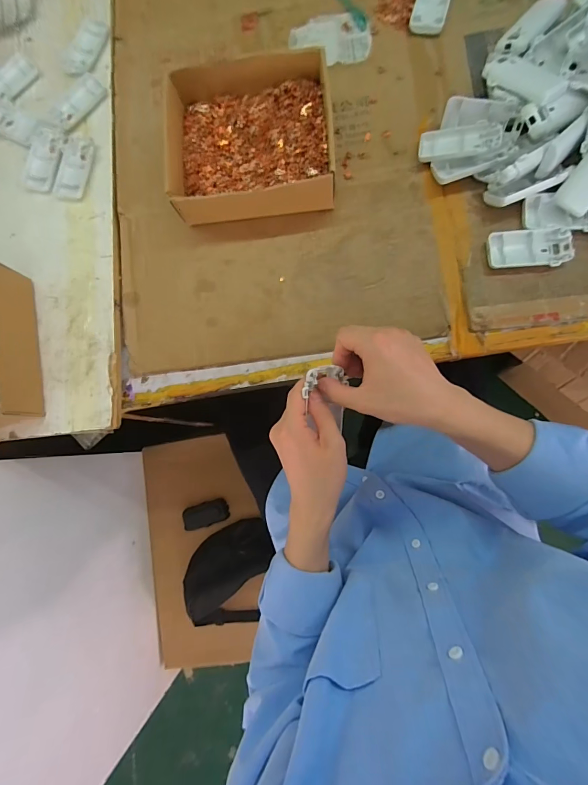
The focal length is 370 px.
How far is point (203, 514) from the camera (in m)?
0.87
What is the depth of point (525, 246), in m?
0.45
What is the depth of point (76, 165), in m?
0.54
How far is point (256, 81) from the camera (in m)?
0.46
